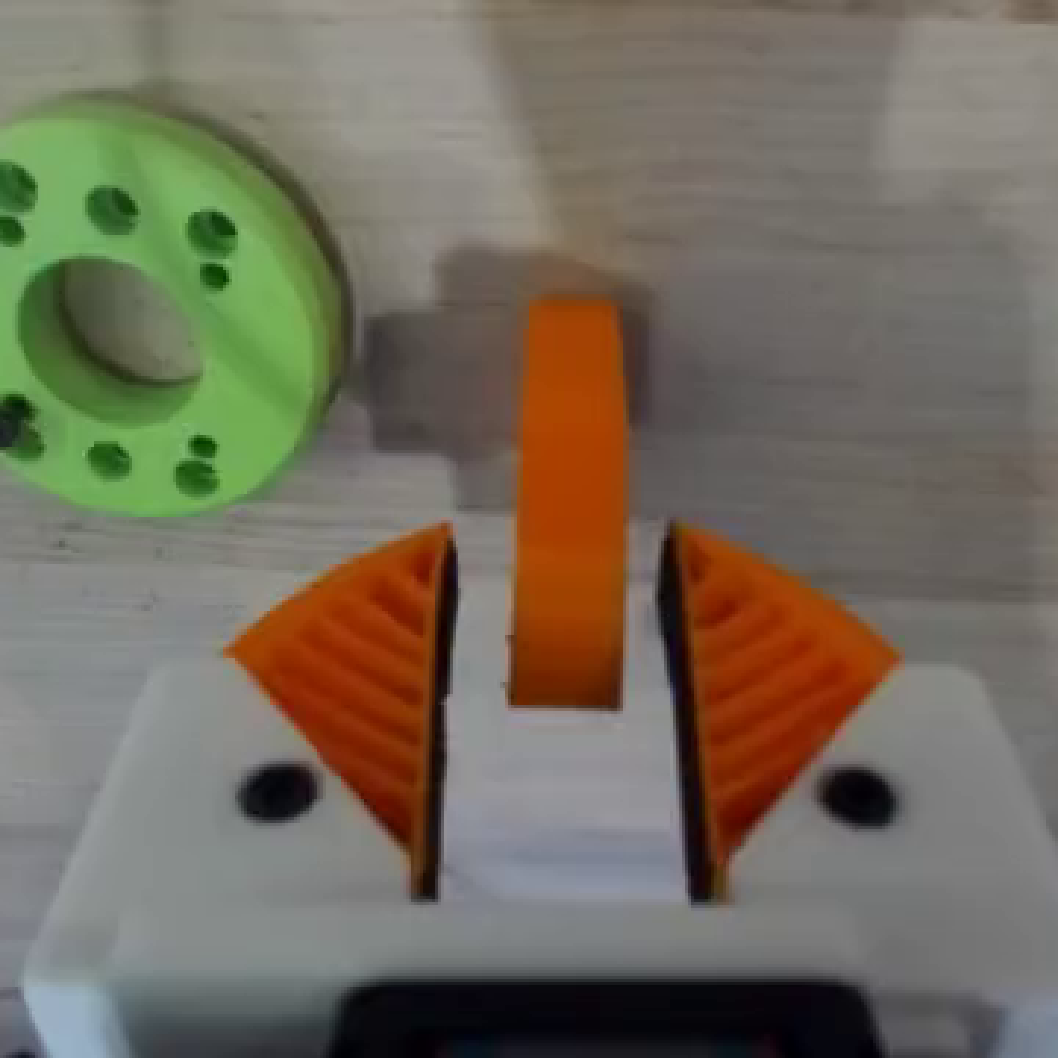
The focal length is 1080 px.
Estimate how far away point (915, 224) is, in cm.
22.5
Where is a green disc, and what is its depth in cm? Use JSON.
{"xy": [95, 180], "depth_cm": 20.5}
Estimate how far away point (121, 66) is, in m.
0.213
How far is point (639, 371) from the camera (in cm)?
24.5
